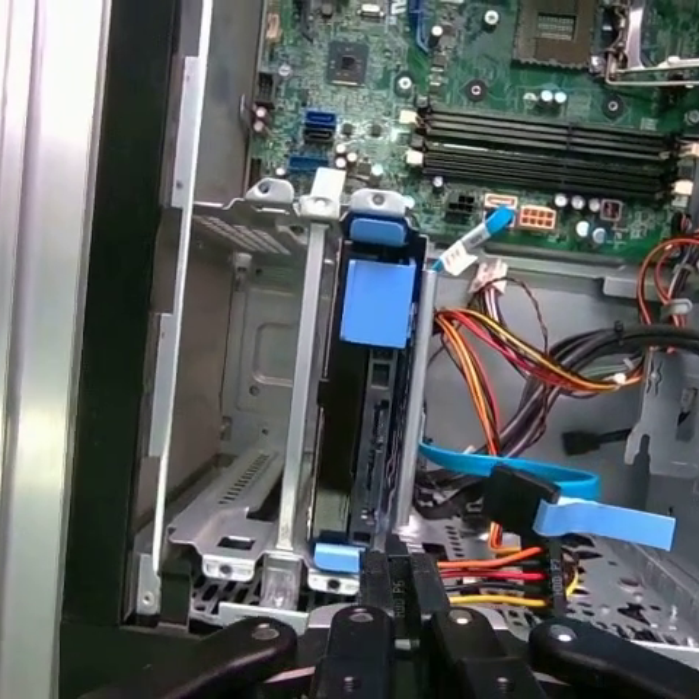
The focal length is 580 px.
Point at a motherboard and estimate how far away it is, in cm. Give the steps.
Location: (465, 105)
Edge pixels: (254, 97), (698, 136)
Size in pixels = √((698 - 254)² + (136 - 97)²) = 446 px
Actual size ≈ 23.7 cm
Depth = focal length · actual size / size in pixels = 580 · 23.7 / 446 = 30.8 cm
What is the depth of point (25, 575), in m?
0.358
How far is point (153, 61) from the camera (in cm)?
16.4
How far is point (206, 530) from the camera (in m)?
0.203
